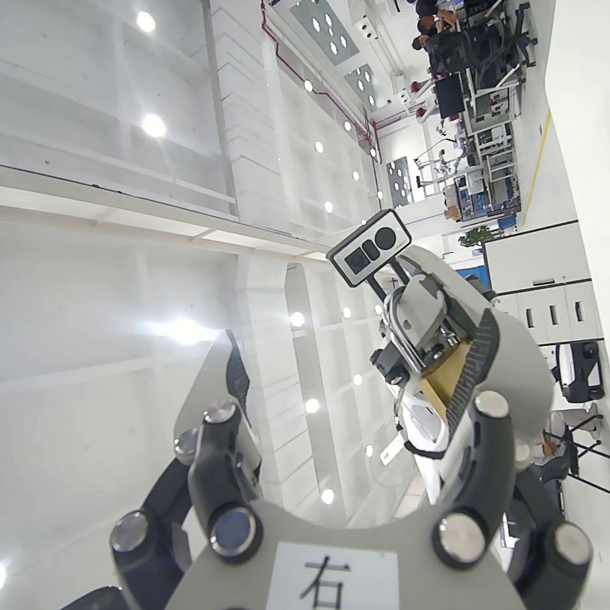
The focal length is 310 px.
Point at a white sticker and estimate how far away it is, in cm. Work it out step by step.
Position in the image: (319, 584)
Opposite edges: (271, 580), (399, 592)
Size in pixels = √((399 − 271)² + (592 − 580)²) = 129 px
True size ≈ 2.2 cm
Distance from the camera = focal length × true size ÷ size in pixels = 310 × 2.2 ÷ 129 = 5.3 cm
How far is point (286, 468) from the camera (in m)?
4.04
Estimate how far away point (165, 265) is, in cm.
354.8
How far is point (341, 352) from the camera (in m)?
5.18
